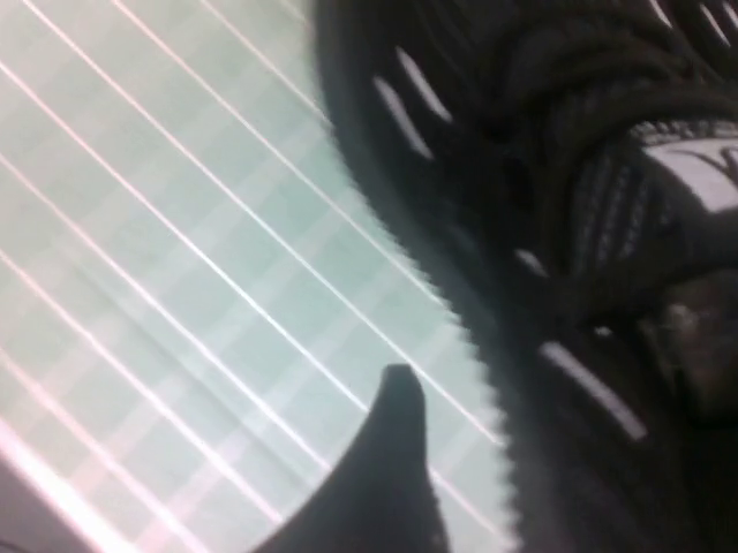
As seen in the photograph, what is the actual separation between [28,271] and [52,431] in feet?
0.356

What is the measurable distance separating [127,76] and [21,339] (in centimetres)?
19.4

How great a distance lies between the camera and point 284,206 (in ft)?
1.563

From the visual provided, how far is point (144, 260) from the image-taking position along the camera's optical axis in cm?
46.6

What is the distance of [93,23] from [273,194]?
0.180 metres

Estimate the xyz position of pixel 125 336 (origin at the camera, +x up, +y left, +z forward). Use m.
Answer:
(-0.029, 0.156, 0.453)

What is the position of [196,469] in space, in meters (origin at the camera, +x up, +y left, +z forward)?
(-0.109, 0.104, 0.430)

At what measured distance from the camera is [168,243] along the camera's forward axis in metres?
0.467

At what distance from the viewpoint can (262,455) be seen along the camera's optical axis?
1.419ft

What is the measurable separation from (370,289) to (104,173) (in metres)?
0.199

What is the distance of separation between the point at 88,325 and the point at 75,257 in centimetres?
4.8

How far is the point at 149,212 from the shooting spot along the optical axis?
47.3cm

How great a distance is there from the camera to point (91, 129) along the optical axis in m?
0.484

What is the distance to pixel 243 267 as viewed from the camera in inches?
18.18

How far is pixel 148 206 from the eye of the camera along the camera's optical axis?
0.473 m

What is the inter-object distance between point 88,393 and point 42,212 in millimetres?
129

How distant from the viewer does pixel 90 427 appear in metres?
0.436

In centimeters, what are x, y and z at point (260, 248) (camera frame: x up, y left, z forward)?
(2.9, 7.1, 46.6)
